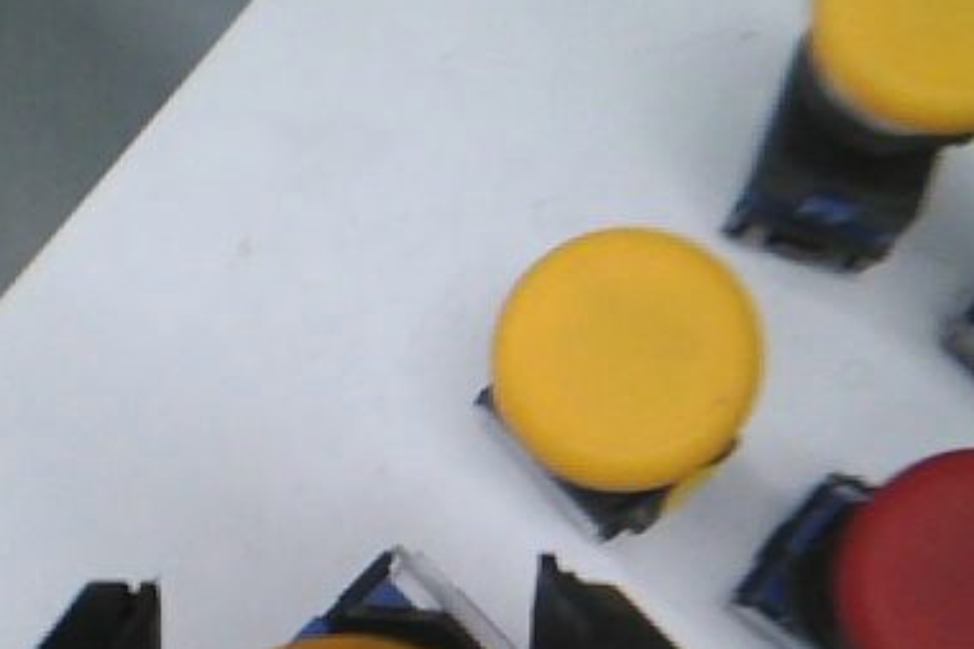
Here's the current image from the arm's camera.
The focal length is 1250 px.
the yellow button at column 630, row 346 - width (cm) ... 3.7
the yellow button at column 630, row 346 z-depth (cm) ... 17.7
